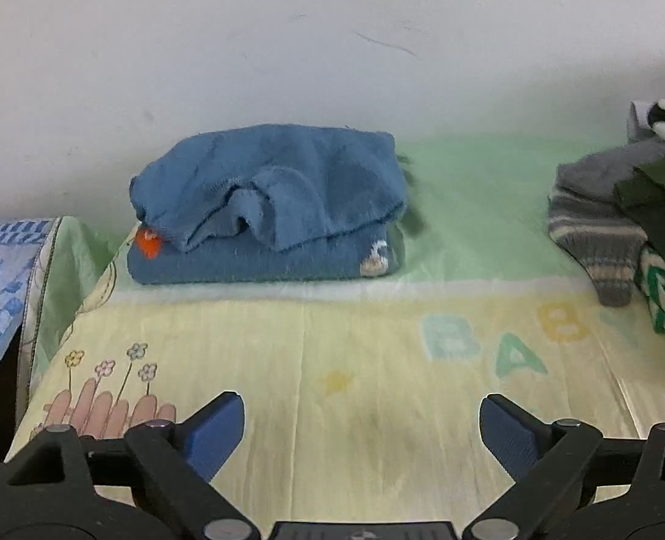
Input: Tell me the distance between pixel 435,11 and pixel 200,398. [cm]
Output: approx. 39.5 cm
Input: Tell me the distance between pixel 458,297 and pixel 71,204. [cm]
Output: approx. 54.5 cm
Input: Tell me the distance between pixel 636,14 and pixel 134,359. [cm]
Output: approx. 56.4 cm
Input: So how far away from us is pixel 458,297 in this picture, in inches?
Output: approx. 12.7 in
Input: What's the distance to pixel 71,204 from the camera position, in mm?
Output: approx. 577 mm
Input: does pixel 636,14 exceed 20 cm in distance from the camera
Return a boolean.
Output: true
